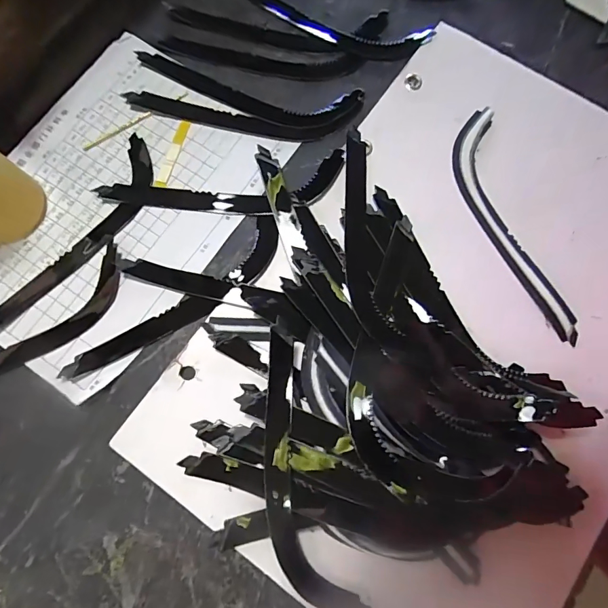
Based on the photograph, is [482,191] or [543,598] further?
[482,191]

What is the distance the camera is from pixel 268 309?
12.55 inches

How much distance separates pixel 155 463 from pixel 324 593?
0.14 meters

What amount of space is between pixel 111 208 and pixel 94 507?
0.23m

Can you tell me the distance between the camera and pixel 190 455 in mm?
296

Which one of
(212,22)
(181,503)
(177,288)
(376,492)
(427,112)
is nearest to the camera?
(376,492)

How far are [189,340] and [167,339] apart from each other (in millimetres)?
19

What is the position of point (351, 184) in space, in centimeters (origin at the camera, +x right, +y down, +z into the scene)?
(4.0, -10.1, 34.9)

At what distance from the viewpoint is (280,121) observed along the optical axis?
0.37 metres

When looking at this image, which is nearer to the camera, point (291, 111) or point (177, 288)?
point (177, 288)

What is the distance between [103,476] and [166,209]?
0.21 metres

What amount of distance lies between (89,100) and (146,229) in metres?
0.14

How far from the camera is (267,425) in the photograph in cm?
28.9

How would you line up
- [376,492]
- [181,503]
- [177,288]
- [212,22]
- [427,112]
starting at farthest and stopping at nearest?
[212,22] → [427,112] → [177,288] → [181,503] → [376,492]

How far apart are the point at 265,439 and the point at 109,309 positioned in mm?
161

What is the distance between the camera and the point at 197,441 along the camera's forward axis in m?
0.30

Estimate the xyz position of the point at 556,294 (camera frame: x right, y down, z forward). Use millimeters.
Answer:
(197, -8, 321)

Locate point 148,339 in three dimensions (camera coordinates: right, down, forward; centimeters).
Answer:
(-12.1, 2.8, 32.1)

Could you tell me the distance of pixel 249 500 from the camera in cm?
28.8

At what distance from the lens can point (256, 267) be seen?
0.34 metres

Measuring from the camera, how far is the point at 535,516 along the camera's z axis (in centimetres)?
26.4

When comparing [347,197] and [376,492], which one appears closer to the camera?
[376,492]

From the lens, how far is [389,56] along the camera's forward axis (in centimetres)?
38.0
